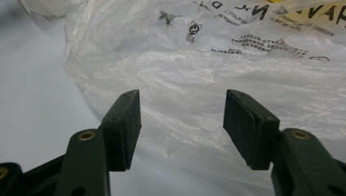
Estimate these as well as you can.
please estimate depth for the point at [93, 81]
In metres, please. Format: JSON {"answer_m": 0.141}
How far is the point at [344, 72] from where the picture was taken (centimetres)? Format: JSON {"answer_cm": 9.8}
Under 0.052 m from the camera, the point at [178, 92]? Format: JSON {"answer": false}
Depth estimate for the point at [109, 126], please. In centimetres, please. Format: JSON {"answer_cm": 6.9}
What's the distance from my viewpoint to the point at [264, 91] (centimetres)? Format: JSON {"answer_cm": 11.3}
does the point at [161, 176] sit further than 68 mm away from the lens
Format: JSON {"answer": true}
